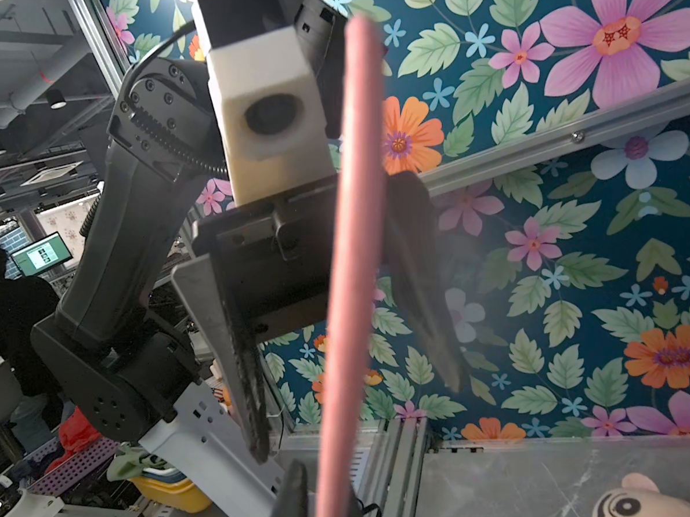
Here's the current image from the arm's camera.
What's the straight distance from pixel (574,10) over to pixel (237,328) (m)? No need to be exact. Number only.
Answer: 0.47
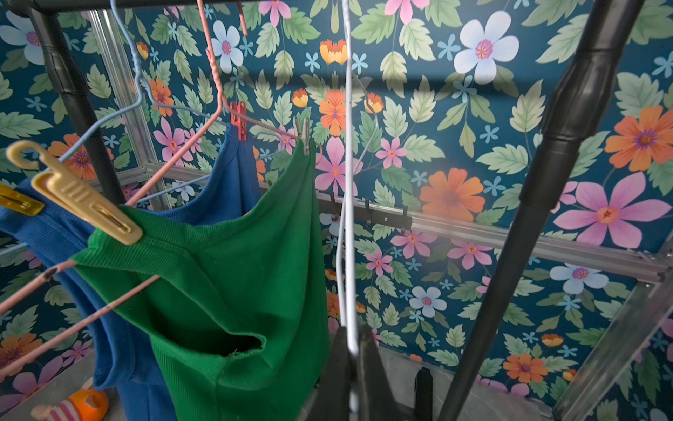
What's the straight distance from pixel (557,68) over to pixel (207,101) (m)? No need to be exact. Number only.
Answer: 0.68
